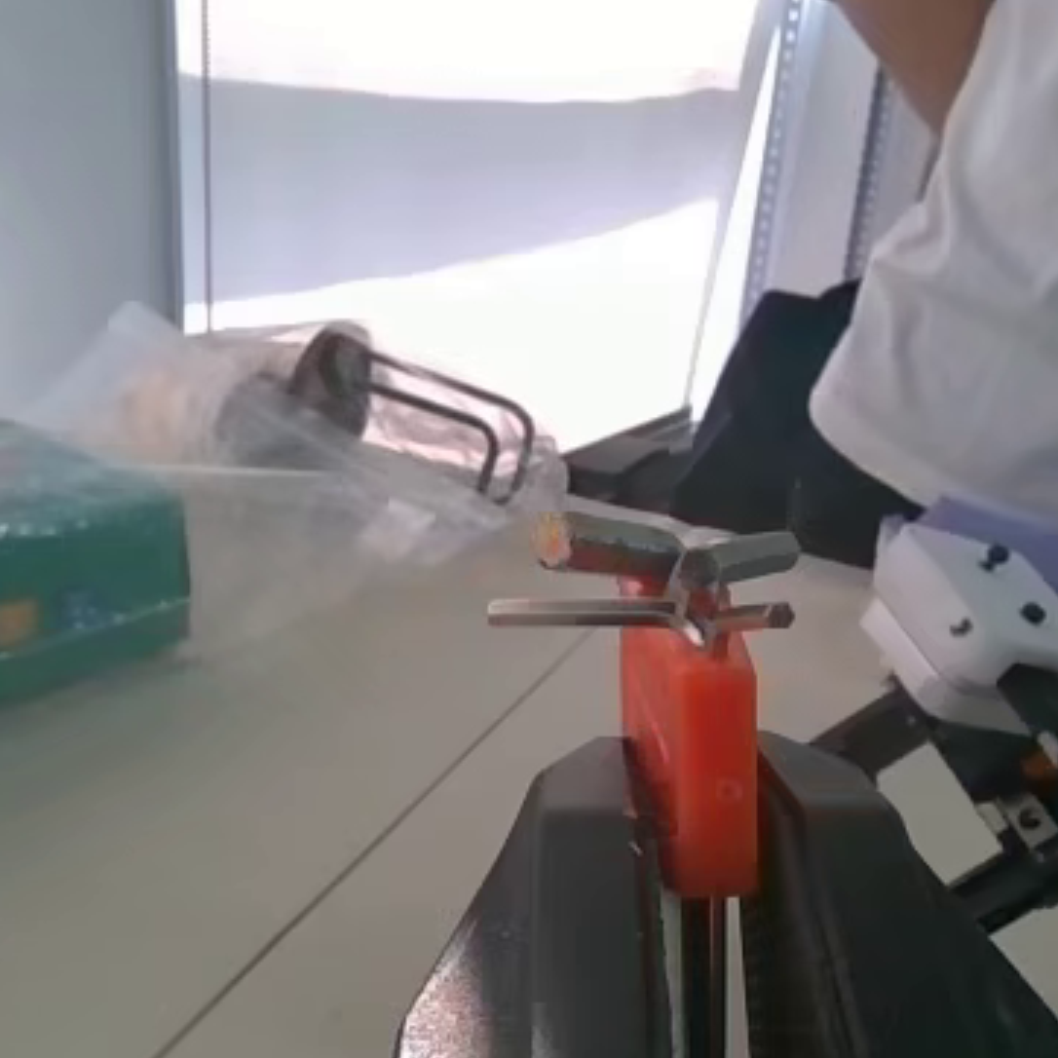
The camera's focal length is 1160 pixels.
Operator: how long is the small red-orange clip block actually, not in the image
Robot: 1.8 cm.
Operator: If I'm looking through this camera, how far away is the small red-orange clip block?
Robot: 8.2 cm.
